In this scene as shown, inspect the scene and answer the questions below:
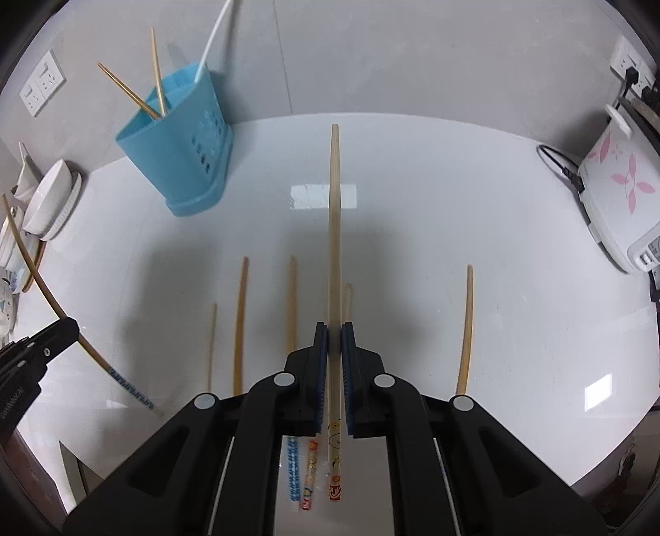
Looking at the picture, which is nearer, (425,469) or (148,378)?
(425,469)

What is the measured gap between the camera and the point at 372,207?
259 mm

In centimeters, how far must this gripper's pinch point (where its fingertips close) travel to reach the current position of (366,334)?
8.5

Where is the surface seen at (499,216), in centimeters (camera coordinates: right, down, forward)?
(19.4, -6.3, 25.3)

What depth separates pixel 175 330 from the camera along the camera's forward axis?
211mm

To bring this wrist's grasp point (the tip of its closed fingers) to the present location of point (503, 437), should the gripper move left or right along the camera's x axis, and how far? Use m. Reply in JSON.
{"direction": "right", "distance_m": 0.042}

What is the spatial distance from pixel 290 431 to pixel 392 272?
18.5cm

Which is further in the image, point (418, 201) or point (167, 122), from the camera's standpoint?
point (418, 201)

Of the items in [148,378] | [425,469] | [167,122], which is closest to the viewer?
[425,469]

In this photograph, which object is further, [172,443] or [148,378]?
[148,378]

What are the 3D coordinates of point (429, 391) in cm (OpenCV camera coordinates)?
(7.8, 10.4, 18.7)

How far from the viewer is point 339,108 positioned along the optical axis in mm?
319

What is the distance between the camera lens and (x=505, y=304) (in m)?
0.21

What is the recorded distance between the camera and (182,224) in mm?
260

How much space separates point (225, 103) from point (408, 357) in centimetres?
40.0

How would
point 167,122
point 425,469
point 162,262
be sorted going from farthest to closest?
1. point 162,262
2. point 167,122
3. point 425,469

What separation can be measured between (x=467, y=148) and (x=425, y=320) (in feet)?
0.85

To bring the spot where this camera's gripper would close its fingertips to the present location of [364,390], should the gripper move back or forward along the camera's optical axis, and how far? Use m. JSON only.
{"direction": "back", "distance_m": 0.058}

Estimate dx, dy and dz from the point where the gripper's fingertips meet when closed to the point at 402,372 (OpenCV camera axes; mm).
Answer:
(54, 49, 66)

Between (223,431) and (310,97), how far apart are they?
1.235 ft

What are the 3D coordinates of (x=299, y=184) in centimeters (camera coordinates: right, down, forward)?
(-4.2, -9.6, 27.4)

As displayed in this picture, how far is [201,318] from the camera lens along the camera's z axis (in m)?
0.22

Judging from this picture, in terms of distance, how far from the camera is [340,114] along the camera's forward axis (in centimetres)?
32.6

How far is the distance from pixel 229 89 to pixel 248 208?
0.19 metres

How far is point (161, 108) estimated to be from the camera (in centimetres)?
18.9

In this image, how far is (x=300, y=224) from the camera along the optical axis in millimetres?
253

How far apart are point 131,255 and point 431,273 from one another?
0.35m
